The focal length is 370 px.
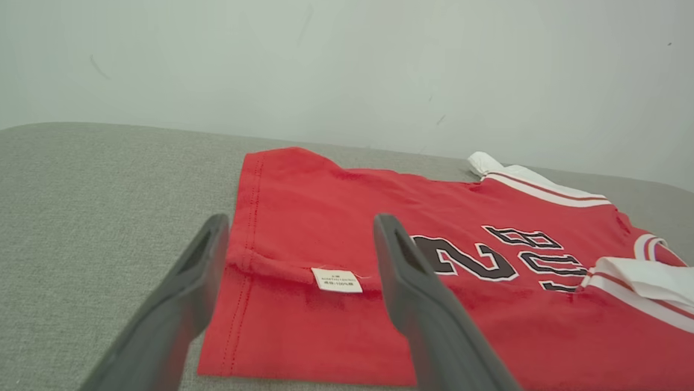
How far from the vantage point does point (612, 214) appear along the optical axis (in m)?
0.413

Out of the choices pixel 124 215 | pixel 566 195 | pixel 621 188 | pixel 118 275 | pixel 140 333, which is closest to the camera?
pixel 140 333

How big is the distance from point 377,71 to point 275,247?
1.403 feet

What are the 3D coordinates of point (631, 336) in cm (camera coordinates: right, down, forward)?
(19.2, 9.6, 27.0)

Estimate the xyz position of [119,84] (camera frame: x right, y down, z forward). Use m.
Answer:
(-0.354, -0.173, 0.520)

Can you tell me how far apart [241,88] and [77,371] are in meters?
0.478

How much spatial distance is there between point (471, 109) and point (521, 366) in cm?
52.3

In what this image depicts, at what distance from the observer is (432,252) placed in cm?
29.4

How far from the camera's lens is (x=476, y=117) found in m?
0.685

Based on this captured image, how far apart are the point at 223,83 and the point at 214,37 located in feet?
0.232

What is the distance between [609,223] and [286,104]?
0.449 meters

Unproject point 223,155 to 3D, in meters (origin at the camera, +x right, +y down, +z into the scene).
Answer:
(-0.131, -0.042, 0.373)

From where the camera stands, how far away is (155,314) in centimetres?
6.9

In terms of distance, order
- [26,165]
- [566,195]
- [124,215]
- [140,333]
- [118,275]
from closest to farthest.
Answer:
1. [140,333]
2. [118,275]
3. [124,215]
4. [26,165]
5. [566,195]

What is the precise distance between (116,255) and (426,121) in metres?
0.557

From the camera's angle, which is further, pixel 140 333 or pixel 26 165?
pixel 26 165

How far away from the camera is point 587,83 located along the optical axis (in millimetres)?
690

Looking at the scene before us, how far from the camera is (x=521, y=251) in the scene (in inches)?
12.81

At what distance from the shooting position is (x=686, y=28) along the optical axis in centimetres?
67.3

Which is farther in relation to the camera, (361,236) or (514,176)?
(514,176)

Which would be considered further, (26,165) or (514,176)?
(514,176)

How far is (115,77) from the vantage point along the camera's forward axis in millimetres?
512

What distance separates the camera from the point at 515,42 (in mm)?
619
